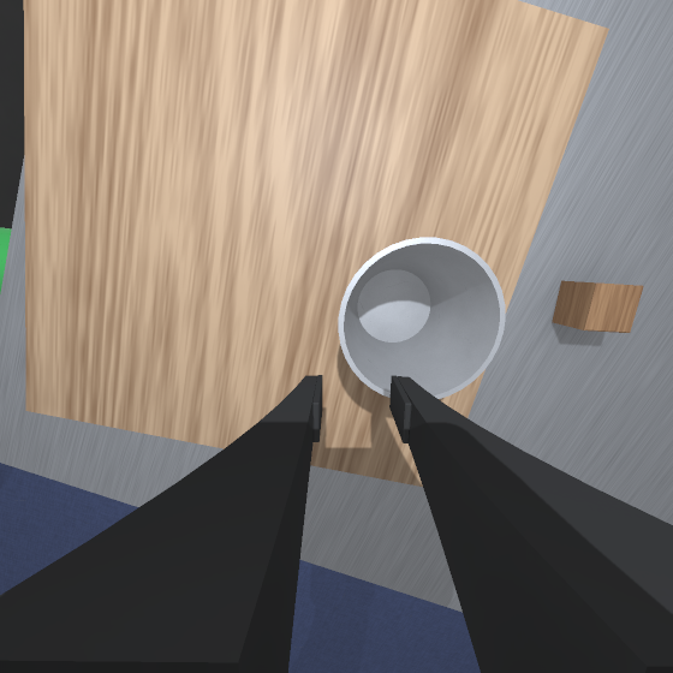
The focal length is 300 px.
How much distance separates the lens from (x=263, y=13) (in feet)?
0.632

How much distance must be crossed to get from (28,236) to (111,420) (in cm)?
15.6

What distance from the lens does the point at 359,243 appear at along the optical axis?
22.6 centimetres

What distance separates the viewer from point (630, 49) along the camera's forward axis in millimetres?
201

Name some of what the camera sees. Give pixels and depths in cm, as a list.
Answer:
- cup (422, 316): 23.6 cm
- cube (597, 305): 20.7 cm

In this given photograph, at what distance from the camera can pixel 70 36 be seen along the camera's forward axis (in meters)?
0.194

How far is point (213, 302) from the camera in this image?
9.25 inches

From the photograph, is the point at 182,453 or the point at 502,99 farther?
the point at 182,453

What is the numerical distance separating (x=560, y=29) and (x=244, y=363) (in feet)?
1.063

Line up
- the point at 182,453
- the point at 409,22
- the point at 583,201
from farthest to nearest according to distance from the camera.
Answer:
1. the point at 182,453
2. the point at 583,201
3. the point at 409,22

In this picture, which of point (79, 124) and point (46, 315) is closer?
point (79, 124)

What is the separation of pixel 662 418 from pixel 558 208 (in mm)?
216

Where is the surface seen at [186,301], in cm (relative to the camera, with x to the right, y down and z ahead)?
(-11.9, -2.8, 23.5)

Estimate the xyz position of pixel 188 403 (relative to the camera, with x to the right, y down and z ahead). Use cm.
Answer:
(-12.8, 5.7, 25.4)

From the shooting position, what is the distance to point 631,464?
10.86 inches

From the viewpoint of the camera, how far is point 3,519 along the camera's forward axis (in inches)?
50.23

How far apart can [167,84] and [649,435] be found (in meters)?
0.482

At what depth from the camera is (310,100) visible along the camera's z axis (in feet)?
0.670
